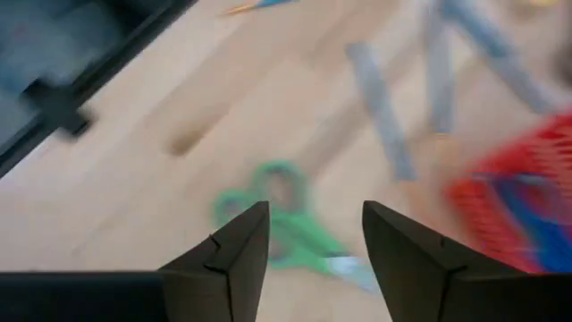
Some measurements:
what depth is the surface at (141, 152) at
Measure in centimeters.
roughly 22.7 cm
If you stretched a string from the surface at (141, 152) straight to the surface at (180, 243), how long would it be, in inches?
roughly 3.1 in
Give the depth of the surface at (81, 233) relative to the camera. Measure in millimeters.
roughly 213 mm
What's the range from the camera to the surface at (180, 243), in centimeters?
roughly 21.5 cm
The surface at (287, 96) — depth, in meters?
roughly 0.243 m
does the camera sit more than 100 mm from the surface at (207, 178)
yep
